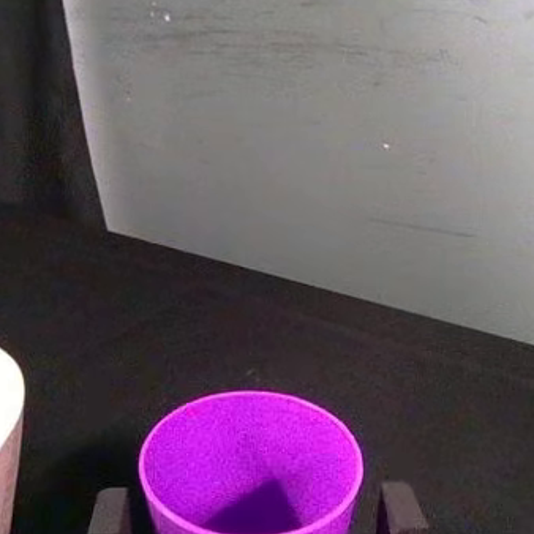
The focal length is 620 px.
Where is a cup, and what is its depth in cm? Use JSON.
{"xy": [251, 474], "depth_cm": 22.0}
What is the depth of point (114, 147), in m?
0.992
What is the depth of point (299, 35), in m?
0.727
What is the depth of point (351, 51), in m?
0.695
